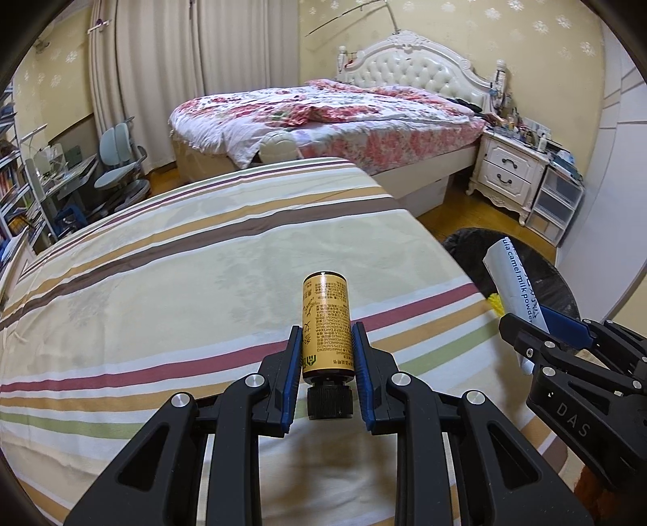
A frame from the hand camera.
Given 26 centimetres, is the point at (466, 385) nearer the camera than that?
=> Yes.
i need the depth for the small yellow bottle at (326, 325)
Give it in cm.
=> 10.9 centimetres.
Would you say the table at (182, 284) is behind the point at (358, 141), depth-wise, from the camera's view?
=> No.
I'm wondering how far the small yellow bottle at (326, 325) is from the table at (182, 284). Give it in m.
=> 0.152 metres.
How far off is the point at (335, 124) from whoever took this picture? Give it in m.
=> 0.672 metres.
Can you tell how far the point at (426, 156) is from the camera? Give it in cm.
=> 102.1 centimetres.
